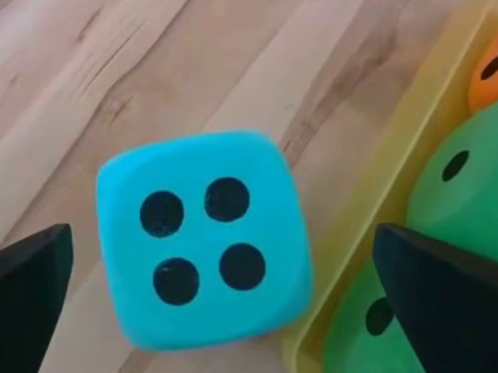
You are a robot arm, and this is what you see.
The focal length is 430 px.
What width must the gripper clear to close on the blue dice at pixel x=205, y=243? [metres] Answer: 0.077m.
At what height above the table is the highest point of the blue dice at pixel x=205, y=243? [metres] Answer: 0.080m.
